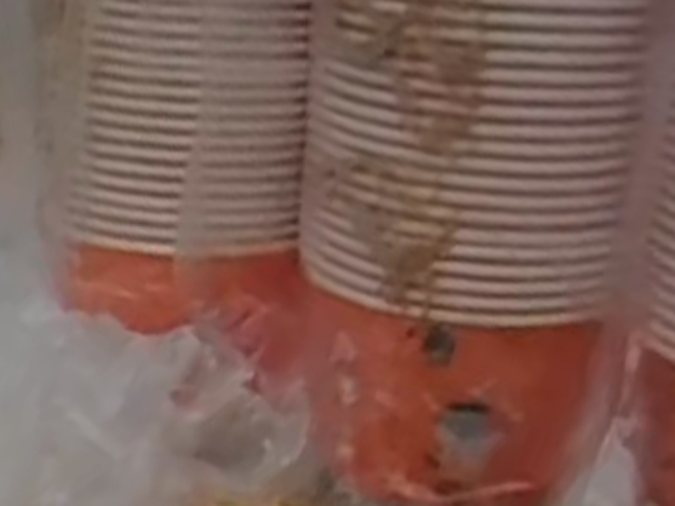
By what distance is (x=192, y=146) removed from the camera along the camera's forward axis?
2.211 ft

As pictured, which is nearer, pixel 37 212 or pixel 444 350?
pixel 444 350

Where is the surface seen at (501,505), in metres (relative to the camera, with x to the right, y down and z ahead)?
(0.077, 0.119, 0.643)

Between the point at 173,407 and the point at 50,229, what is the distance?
13.9 cm

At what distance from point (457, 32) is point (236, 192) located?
0.162m

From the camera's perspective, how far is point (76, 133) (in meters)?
0.687

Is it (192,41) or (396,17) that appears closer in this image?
(396,17)

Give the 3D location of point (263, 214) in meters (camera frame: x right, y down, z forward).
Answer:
(-0.038, -0.020, 0.698)

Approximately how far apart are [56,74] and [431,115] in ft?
0.675

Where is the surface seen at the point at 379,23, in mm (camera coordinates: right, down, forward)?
(19, -103, 606)

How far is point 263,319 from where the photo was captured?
688mm

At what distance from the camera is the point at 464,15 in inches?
22.60

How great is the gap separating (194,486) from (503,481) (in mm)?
147

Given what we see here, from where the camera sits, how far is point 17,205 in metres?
0.733

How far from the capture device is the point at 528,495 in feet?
2.108

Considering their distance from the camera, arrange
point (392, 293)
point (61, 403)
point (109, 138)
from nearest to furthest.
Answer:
1. point (61, 403)
2. point (392, 293)
3. point (109, 138)

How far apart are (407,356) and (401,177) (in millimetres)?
84

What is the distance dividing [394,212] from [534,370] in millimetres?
99

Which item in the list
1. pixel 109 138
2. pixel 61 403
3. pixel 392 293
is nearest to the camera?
pixel 61 403

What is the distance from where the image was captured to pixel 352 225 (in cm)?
63.4

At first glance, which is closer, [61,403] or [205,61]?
[61,403]

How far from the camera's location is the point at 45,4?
678 mm

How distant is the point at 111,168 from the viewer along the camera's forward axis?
27.11 inches
